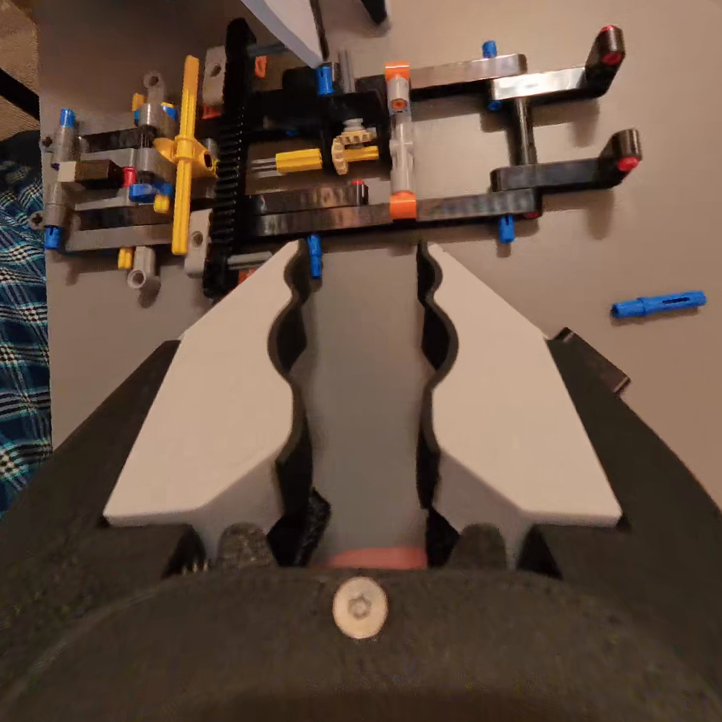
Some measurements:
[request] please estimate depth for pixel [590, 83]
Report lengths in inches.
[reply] 5 inches.
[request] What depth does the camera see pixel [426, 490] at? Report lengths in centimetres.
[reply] 8 centimetres.
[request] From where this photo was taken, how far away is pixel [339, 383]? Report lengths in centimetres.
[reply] 15 centimetres.
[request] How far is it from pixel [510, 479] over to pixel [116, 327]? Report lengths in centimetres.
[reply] 16 centimetres.
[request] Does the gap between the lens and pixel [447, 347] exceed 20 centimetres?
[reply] No.
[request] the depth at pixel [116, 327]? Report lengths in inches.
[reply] 7 inches.
